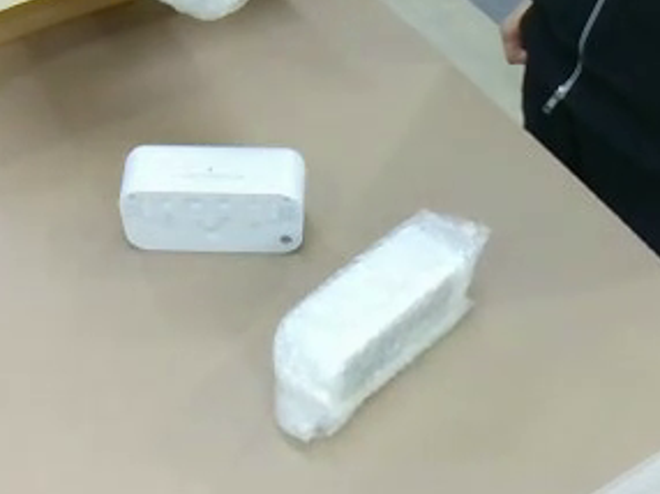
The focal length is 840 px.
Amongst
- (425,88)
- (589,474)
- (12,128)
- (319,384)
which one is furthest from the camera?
(425,88)

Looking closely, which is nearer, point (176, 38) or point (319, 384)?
point (319, 384)

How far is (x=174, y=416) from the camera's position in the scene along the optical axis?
552 millimetres

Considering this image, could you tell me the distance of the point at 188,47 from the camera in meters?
0.822

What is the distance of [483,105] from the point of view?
77.8cm

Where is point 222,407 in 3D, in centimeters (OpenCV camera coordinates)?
(-7.4, 10.7, 55.8)

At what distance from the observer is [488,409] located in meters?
0.562

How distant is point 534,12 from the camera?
89.3 cm

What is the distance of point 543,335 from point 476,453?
0.114m

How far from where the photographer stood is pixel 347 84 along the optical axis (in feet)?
2.584

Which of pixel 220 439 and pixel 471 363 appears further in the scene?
pixel 471 363

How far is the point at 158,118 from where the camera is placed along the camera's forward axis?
748 millimetres

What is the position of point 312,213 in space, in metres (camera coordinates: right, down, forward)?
(-0.014, -0.027, 0.676)

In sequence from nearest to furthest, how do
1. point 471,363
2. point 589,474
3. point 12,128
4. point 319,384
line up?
point 319,384
point 589,474
point 471,363
point 12,128

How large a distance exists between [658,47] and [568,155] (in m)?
0.192

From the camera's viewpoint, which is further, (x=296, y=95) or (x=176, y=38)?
(x=176, y=38)

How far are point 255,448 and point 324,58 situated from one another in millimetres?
422

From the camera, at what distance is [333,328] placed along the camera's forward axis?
1.662ft

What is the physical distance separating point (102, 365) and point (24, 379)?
5.8 cm

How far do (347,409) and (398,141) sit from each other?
0.288 meters

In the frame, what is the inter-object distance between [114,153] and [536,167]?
0.371 meters

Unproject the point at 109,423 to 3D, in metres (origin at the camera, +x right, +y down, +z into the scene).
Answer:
(-0.150, 0.117, 0.545)

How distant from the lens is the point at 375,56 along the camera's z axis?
822 mm
